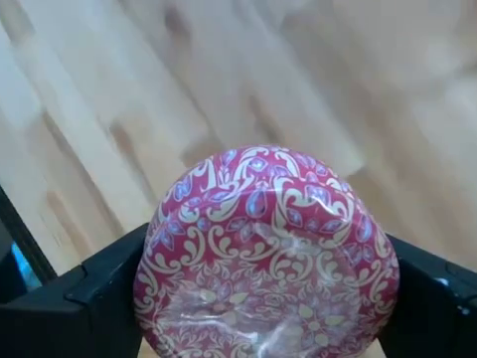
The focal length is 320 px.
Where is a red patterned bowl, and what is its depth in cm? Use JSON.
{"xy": [266, 278], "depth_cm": 7.1}
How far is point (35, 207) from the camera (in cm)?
34.5
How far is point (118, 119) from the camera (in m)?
0.319
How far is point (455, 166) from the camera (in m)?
0.277
